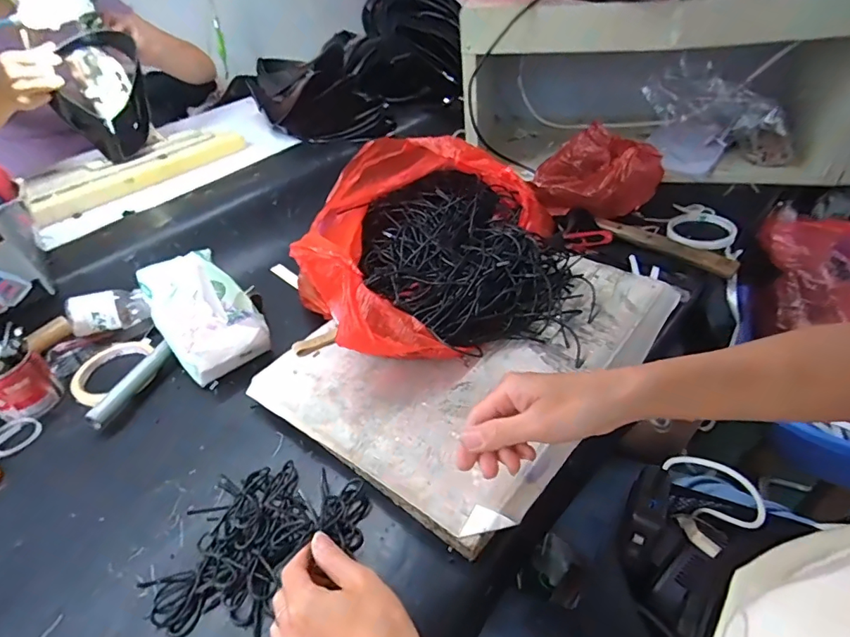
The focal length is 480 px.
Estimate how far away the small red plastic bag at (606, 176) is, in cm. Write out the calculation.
Endpoints: (535, 173), (664, 173)
Actual span ~ 19.9 cm
Apparent span = 664 - 535 = 129 px
Depth = focal length * actual span / apparent span = 480 * 19.9 / 129 = 74.0 cm
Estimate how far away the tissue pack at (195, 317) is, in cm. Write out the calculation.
Endpoints: (173, 258), (236, 368)
Actual span ~ 15.1 cm
Apparent span = sqrt((236 - 173)**2 + (368 - 258)**2) = 127 px
Depth = focal length * actual span / apparent span = 480 * 15.1 / 127 = 57.1 cm
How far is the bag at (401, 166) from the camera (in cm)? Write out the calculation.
Endpoints: (484, 152), (339, 345)
Actual span ~ 29.8 cm
Apparent span = sqrt((484 - 339)**2 + (345 - 152)**2) = 241 px
Depth = focal length * actual span / apparent span = 480 * 29.8 / 241 = 59.4 cm
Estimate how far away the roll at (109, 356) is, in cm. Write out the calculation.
Endpoints: (78, 403), (147, 338)
Actual span ~ 11.5 cm
Apparent span = sqrt((147 - 78)**2 + (403 - 338)**2) = 95 px
Depth = focal length * actual span / apparent span = 480 * 11.5 / 95 = 58.1 cm
